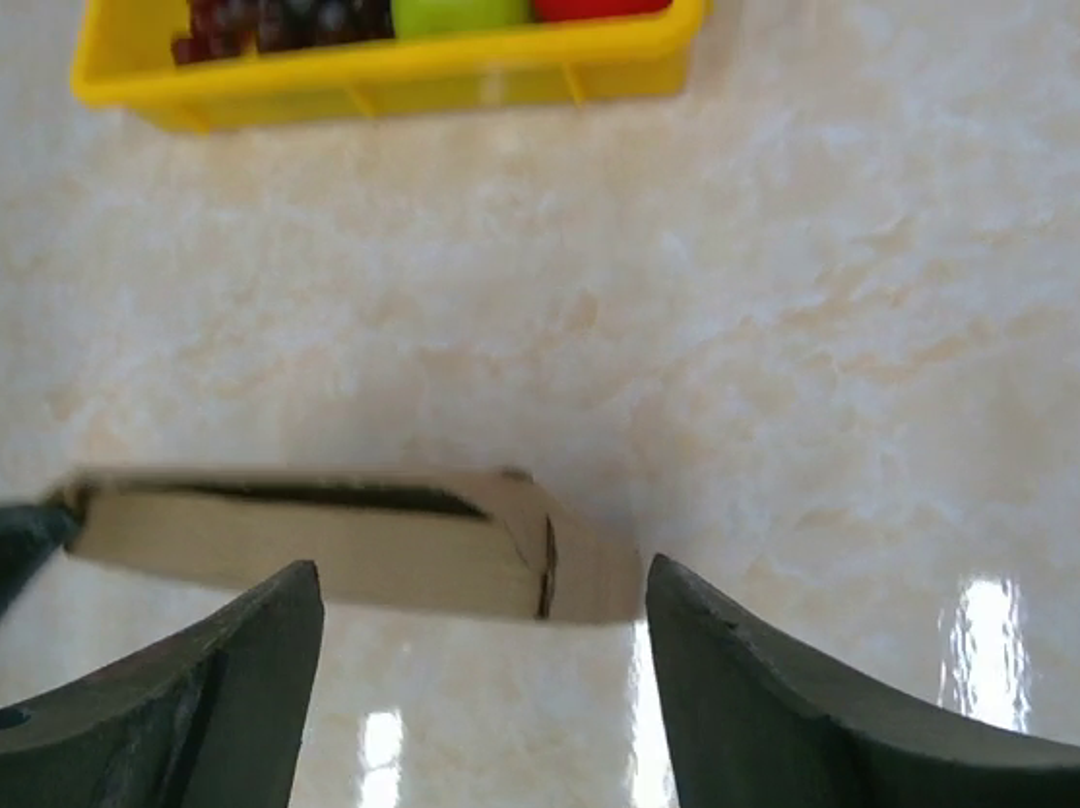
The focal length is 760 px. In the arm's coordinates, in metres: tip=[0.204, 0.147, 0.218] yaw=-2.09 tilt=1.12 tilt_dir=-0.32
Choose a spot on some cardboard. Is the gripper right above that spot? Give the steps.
Cardboard: at (412, 541)
Going straight down, the gripper lands at: (663, 608)
Error right in the picture ≈ -0.051 m
Error up in the picture ≈ 0.016 m
Picture right, in the arm's axes = (cos(yaw), sin(yaw)) = (cos(-2.09), sin(-2.09)) = (-0.496, -0.868)
Picture up, in the arm's axes = (-sin(yaw), cos(yaw)) = (0.868, -0.496)
Move = error right × picture right + error up × picture up = -0.051 × (-0.496, -0.868) + 0.016 × (0.868, -0.496) = (0.039, 0.036) m
Target = tip + move = (0.204, 0.147) + (0.039, 0.036) = (0.243, 0.183) m
Length of the move = √(0.039² + 0.036²) = 0.053 m
Lined up (within 0.02 m)? 0.053 ≥ 0.02, so no
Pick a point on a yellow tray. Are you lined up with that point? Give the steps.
Yellow tray: at (635, 57)
Going straight down, the gripper lands at: (663, 608)
Error right in the picture ≈ 0.007 m, after correcting for the viewing angle (in raw pixels, the point is left of the landing spot)
Error up in the picture ≈ 0.238 m
Picture right, in the arm's axes = (cos(yaw), sin(yaw)) = (cos(-2.09), sin(-2.09)) = (-0.496, -0.868)
Picture up, in the arm's axes = (-sin(yaw), cos(yaw)) = (0.868, -0.496)
Move = error right × picture right + error up × picture up = 0.007 × (-0.496, -0.868) + 0.238 × (0.868, -0.496) = (0.203, -0.124) m
Target = tip + move = (0.204, 0.147) + (0.203, -0.124) = (0.407, 0.023) m
Length of the move = √(0.203² + (-0.124)²) = 0.238 m
Lined up (within 0.02 m)? 0.238 ≥ 0.02, so no
